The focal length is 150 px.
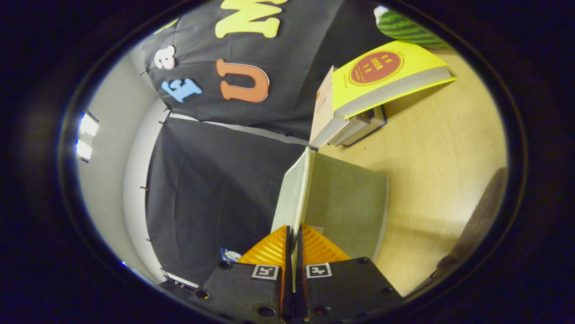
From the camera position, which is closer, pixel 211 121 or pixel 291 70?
pixel 291 70

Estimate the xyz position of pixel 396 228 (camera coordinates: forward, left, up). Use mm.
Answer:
(150, -157, -111)

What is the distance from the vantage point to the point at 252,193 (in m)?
1.003

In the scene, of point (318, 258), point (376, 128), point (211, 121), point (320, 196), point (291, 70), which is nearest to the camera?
point (318, 258)

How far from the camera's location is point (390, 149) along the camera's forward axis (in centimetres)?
21.7

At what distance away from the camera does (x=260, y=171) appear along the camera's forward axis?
1008 mm

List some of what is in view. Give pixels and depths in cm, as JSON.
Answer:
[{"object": "grey lid", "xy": [346, 202], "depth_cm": 16.4}, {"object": "stacked books", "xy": [359, 103], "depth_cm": 22.5}]

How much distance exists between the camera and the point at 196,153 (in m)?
0.978

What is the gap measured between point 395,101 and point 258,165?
92.6 cm

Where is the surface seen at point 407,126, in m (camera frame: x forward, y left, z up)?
(0.178, -0.198, 0.074)

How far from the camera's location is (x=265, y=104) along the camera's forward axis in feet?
2.437

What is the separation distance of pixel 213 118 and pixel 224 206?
0.781 m

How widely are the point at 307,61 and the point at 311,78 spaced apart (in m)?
0.103

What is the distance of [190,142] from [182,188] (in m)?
0.444

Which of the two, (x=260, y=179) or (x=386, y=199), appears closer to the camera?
(x=386, y=199)

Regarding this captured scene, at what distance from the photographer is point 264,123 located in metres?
0.903

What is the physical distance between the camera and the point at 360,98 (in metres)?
0.212

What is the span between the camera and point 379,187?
0.190 m
